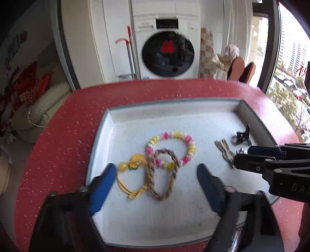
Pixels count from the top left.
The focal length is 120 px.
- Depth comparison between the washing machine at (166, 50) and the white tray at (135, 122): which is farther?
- The washing machine is deeper.
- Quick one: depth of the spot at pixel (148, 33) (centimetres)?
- Somewhere near 78 cm.
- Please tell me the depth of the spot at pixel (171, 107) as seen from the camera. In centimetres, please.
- I'd estimate 22 cm.
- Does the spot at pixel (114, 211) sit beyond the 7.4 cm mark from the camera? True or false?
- True
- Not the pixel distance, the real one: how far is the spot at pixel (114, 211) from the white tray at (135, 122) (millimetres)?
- Best guess: 160 mm.
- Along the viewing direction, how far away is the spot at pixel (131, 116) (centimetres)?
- The depth is 22 cm.
